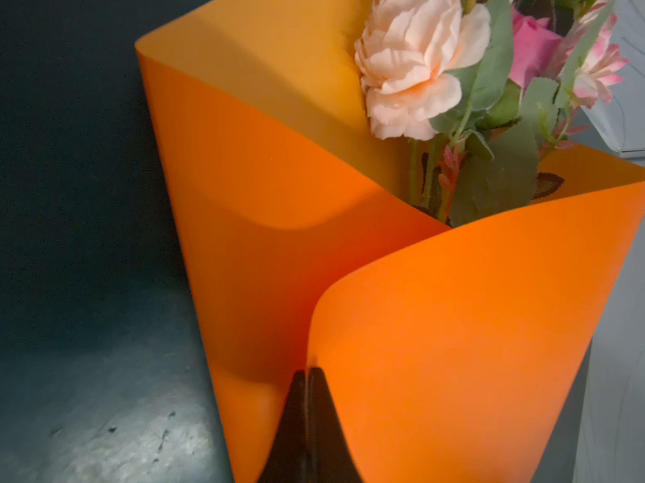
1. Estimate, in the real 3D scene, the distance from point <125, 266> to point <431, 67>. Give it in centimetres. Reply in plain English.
Somewhere around 15.0 cm.
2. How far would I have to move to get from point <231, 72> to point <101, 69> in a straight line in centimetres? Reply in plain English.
That's roughly 4.5 cm.
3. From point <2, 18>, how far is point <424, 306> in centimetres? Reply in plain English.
roughly 16.0 cm
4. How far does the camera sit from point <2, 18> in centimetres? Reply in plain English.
Close to 7.4 cm.
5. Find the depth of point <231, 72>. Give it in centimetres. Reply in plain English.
I'd say 11.1 cm.
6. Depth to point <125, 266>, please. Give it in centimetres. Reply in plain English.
I'd say 10.1 cm.
